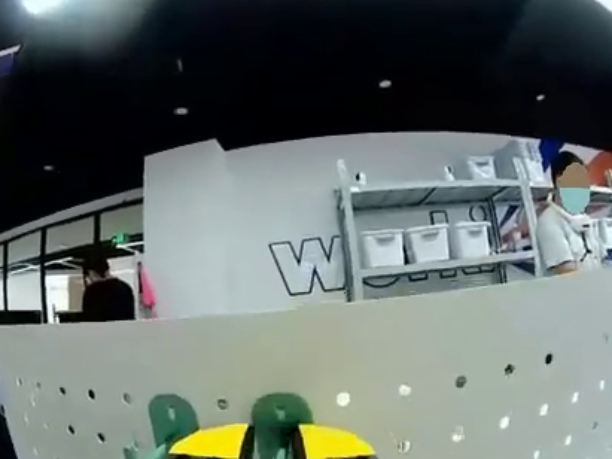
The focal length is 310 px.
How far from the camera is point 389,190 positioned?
2.201 meters

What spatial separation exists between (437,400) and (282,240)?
2584mm

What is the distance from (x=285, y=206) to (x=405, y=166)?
118.5cm

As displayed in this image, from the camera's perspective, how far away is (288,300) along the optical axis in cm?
256.2

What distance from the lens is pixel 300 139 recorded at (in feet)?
9.567

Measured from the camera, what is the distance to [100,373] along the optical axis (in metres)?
0.120

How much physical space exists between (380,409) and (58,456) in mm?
196

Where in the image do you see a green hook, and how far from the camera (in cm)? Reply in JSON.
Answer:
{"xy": [280, 425], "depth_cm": 10.8}

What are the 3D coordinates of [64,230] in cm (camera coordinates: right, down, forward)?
(-322.2, -11.3, 335.4)

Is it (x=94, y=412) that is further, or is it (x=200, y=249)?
(x=200, y=249)

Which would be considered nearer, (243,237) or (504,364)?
(504,364)

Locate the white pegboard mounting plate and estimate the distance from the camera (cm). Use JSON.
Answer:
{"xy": [487, 418], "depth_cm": 10.5}

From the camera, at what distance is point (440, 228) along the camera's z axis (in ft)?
6.749

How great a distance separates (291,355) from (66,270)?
4.454m

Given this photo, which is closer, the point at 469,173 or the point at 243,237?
the point at 469,173

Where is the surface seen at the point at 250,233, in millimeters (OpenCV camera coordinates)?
(-472, 29, 2693)

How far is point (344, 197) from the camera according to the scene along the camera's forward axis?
208.5cm

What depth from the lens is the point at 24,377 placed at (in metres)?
0.123

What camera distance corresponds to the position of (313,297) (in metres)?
2.567
